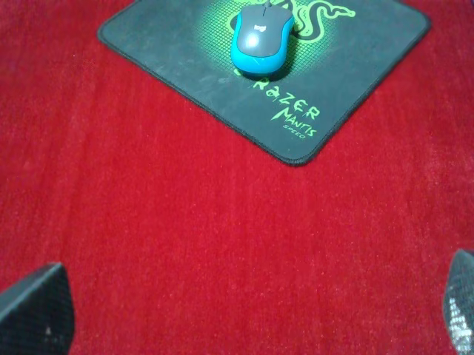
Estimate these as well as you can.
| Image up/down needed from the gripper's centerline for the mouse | up |
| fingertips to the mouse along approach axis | 340 millimeters |
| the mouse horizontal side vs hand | right |
